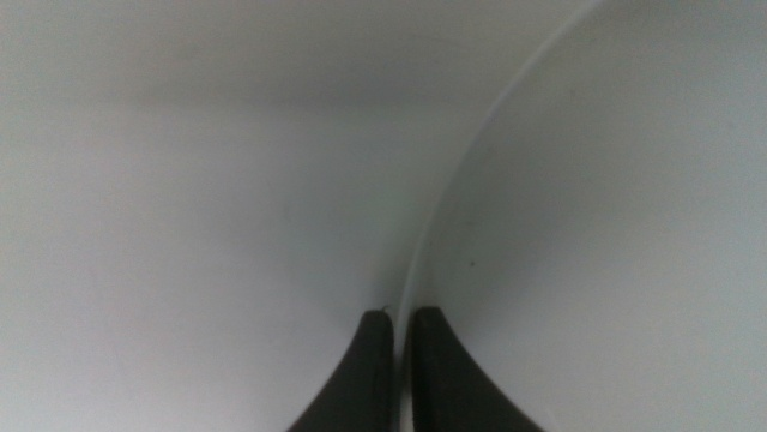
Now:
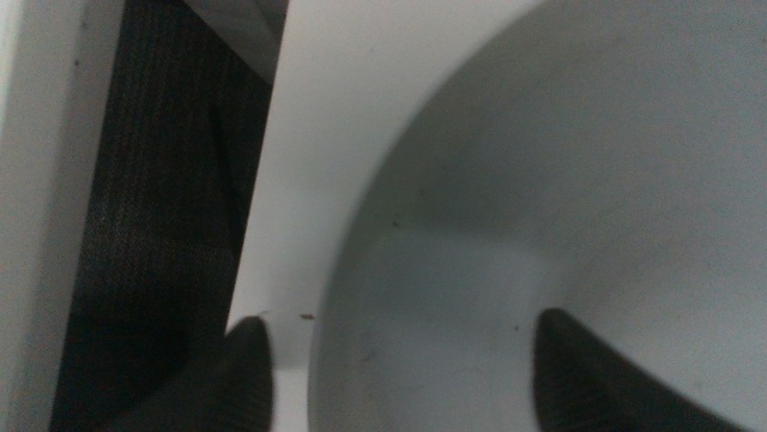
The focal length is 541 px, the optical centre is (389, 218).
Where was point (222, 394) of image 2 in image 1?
on the gripper
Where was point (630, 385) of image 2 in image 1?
on the gripper
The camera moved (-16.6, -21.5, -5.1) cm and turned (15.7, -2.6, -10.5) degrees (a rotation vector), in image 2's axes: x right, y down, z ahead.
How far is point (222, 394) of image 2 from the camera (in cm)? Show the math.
Same point in image 1: it moves with the camera, so can't triangulate
Depth by eye ≈ 8.8 cm
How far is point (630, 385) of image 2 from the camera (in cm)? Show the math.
Same point in image 1: it moves with the camera, so can't triangulate
Depth by eye ≈ 8.4 cm
